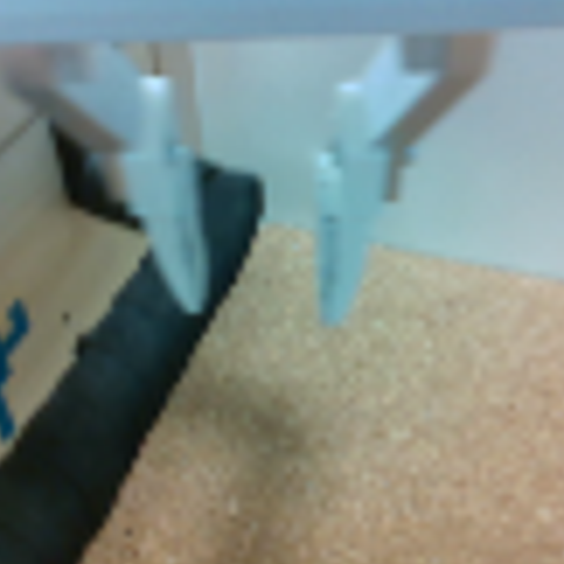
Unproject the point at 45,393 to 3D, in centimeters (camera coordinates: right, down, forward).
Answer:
(-9.9, 4.7, 31.0)

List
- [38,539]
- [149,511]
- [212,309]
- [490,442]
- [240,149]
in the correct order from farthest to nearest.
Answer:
1. [240,149]
2. [490,442]
3. [149,511]
4. [212,309]
5. [38,539]

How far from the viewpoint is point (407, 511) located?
0.346m

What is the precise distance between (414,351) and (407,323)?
0.021m

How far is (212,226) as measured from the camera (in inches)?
9.89

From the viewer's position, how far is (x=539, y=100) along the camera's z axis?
391 millimetres

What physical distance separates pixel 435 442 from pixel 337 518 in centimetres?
6.6

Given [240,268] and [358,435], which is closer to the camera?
[240,268]

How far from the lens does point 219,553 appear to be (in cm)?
33.1

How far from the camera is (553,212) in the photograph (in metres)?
0.427

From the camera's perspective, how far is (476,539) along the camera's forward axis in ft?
1.104

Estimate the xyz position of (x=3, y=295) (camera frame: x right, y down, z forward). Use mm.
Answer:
(-102, 5, 271)

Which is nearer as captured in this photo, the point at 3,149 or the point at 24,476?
the point at 24,476

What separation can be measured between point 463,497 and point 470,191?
180 millimetres

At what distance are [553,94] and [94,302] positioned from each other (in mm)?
257

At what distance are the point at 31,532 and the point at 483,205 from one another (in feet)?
1.099

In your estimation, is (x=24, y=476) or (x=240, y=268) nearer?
(x=24, y=476)

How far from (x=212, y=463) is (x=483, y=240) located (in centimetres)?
21.6

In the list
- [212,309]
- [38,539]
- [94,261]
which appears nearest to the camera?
[38,539]

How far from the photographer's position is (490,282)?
454 millimetres

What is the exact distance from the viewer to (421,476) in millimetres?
359

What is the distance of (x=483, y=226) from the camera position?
17.61 inches

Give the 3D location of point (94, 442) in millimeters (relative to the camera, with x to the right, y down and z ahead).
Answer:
(-50, 43, 196)
